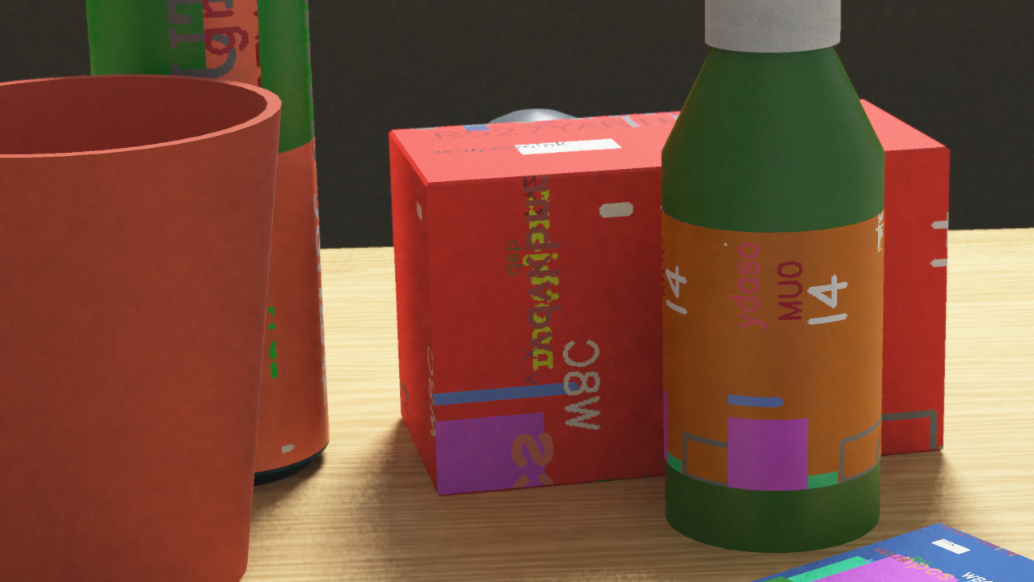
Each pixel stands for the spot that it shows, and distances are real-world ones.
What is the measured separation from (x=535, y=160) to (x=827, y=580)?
0.533 ft

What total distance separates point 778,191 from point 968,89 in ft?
1.734

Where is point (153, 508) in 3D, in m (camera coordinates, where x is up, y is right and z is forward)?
(-0.046, -0.077, 0.511)

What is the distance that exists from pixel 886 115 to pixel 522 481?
13.7cm

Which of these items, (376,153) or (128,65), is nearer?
(128,65)

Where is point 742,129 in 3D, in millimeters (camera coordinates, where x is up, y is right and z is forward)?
(35, 49, 527)

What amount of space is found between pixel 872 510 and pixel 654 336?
6.9cm

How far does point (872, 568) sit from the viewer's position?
0.465m

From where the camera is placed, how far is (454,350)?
0.578 metres

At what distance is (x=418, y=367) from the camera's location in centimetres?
60.4

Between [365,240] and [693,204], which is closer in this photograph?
[693,204]

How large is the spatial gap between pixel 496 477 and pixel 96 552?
4.52 inches

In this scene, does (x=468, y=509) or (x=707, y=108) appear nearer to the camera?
(x=707, y=108)

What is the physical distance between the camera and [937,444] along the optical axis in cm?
60.9

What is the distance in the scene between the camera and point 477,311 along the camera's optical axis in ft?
1.892

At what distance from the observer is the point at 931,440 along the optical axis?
0.608 m

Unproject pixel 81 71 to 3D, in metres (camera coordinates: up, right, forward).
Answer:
(0.093, -0.184, 1.025)

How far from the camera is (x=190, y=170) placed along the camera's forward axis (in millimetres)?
489

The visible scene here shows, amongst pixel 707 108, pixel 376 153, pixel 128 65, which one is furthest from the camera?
pixel 376 153

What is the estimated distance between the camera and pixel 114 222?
484 millimetres

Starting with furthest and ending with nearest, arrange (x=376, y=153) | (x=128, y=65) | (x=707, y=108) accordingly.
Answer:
(x=376, y=153) → (x=128, y=65) → (x=707, y=108)

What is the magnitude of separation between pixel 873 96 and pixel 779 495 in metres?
0.513

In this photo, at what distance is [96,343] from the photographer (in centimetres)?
49.3
